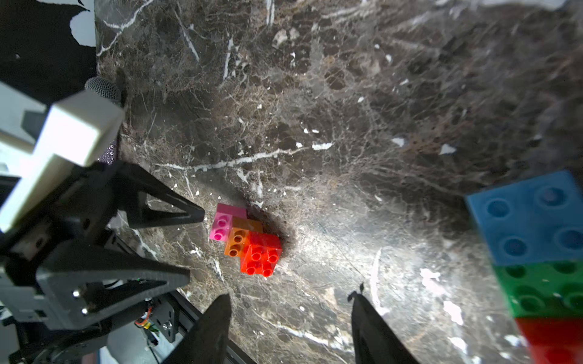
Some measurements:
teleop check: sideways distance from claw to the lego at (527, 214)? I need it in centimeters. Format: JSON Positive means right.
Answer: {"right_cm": 10.1}
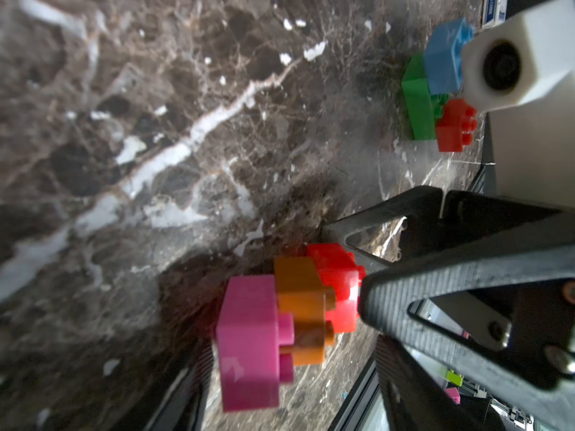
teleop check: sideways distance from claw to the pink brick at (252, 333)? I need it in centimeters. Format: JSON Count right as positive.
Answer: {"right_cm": -1.2}
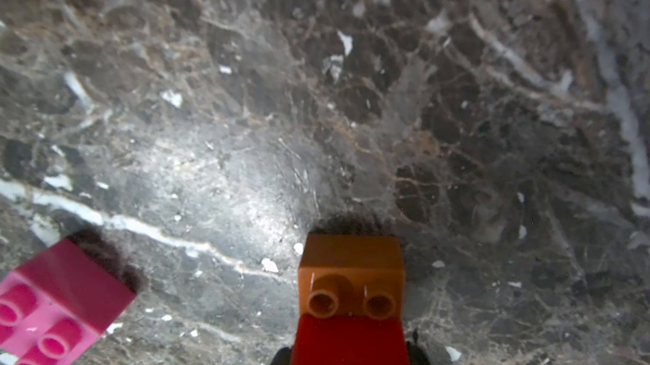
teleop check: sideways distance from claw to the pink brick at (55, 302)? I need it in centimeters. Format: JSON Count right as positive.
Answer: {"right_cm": -9.4}
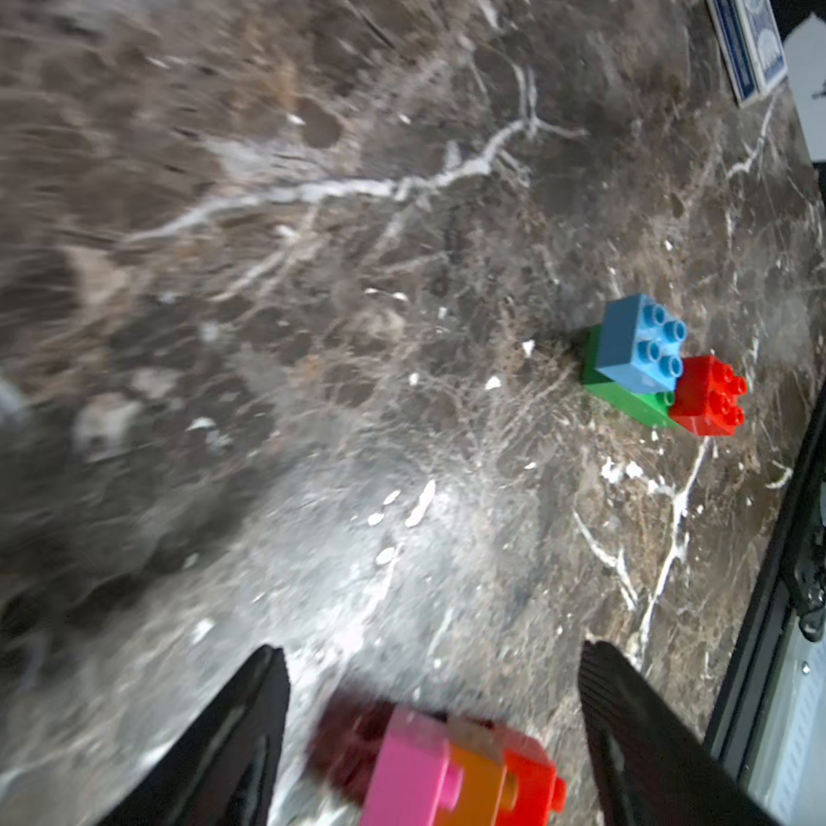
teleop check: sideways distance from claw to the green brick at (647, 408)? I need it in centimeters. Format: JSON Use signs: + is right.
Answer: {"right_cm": 11.5}
